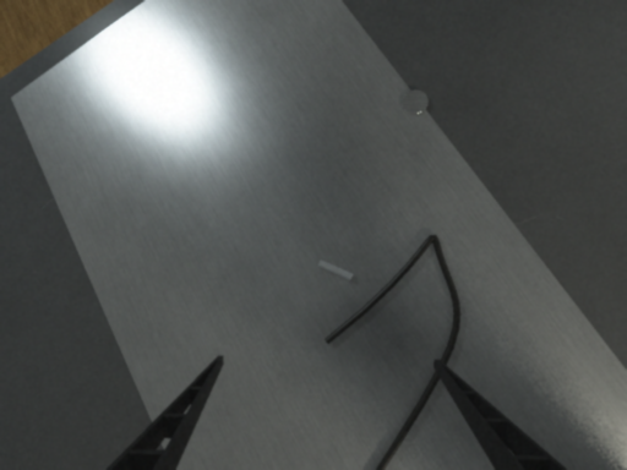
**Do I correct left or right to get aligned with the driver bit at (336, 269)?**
right

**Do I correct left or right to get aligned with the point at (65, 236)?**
left

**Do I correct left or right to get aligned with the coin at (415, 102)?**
right

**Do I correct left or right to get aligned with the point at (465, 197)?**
right

